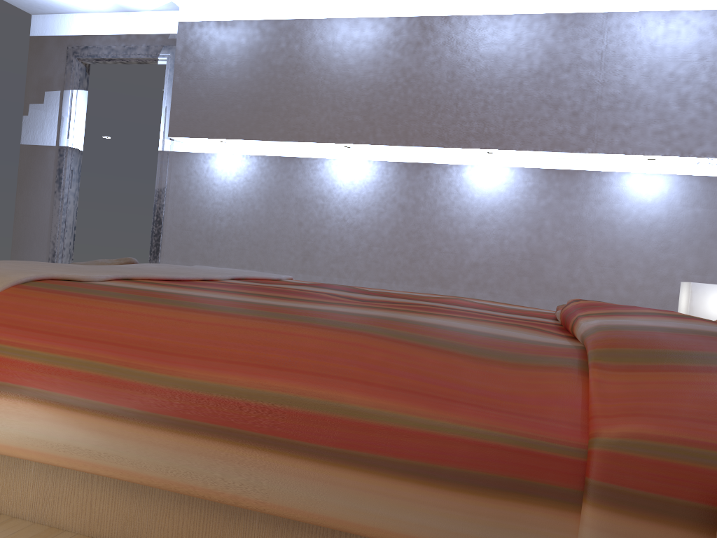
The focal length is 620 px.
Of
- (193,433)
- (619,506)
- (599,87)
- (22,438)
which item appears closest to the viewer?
(619,506)

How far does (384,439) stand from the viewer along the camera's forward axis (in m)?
1.04

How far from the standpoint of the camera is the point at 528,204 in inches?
157

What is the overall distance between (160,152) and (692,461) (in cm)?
450

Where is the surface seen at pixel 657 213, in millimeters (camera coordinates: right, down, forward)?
(1809, -337, 3762)

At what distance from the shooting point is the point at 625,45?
3619mm

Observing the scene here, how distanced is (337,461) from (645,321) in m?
0.68

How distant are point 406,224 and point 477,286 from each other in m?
0.63

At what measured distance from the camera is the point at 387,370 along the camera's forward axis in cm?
111

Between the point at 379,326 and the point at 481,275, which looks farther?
the point at 481,275

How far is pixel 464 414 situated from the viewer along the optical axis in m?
1.03

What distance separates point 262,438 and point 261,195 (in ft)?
11.7

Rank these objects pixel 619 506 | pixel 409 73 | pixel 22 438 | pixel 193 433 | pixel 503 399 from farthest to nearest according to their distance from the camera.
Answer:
1. pixel 409 73
2. pixel 22 438
3. pixel 193 433
4. pixel 503 399
5. pixel 619 506

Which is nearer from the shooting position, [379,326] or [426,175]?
[379,326]

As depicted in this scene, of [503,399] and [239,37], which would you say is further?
[239,37]

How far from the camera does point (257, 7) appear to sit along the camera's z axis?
4297mm

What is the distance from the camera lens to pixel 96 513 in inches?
49.8

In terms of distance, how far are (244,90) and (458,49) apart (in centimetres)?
149

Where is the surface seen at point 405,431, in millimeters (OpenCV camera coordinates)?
(79, 270, 1034)

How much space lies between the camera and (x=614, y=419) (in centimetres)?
94

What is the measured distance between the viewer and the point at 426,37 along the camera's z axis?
395 centimetres

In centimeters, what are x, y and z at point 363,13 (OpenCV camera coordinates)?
(3, -168, 408)

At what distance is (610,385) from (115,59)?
193 inches
